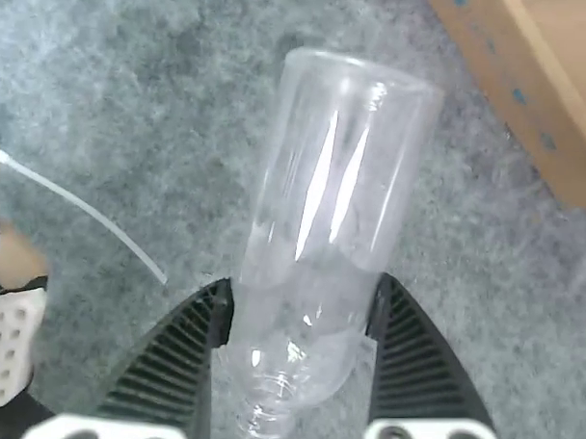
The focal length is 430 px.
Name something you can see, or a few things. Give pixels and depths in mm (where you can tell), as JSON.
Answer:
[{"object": "uncapped bottle", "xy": [339, 184]}, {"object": "white tube", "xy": [93, 212], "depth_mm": 214}]

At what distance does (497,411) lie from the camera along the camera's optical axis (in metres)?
0.226

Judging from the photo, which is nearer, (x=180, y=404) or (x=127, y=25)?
(x=180, y=404)

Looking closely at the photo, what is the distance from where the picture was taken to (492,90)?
19.1 cm

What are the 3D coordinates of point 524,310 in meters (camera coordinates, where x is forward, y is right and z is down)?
(0.216, 0.117, 0.046)

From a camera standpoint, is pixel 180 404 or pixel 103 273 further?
pixel 103 273

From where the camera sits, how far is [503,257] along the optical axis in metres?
0.212

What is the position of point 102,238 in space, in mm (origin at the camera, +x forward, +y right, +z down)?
(216, -93, 9)

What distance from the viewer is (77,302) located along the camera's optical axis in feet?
0.727

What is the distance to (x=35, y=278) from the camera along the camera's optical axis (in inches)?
8.58

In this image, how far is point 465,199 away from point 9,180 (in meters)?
0.219

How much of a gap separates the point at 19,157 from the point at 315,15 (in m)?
0.154

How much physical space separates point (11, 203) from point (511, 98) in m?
0.234

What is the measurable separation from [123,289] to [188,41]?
12.3cm

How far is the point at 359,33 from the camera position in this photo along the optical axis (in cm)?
19.9

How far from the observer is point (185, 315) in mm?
112

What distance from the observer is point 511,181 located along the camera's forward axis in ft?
0.675

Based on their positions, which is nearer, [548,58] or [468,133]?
[548,58]
